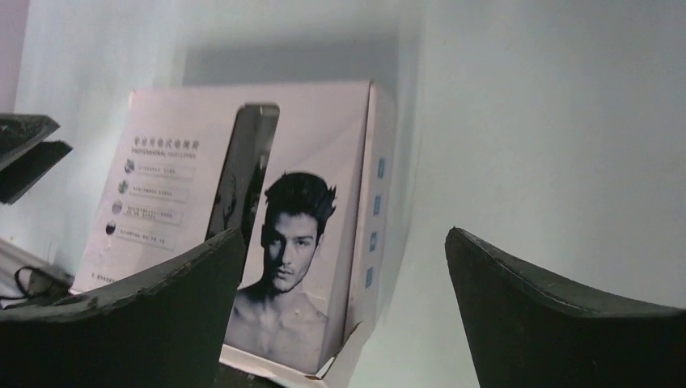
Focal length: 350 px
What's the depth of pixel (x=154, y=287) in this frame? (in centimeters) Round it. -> 8
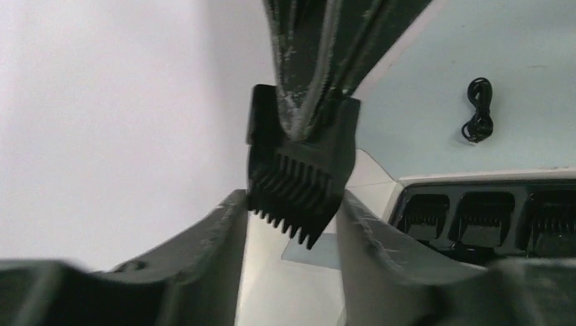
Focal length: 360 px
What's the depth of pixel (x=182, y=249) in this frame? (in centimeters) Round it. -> 9
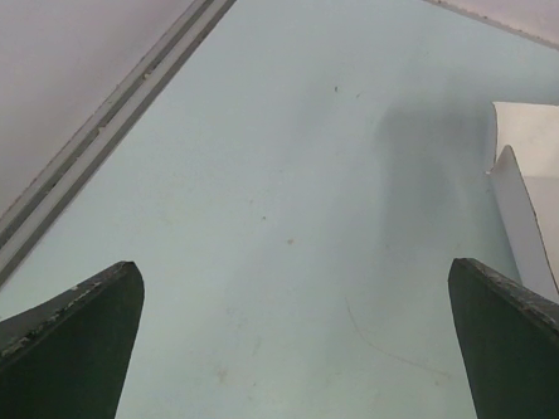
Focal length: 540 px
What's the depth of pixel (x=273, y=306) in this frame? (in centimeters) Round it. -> 40
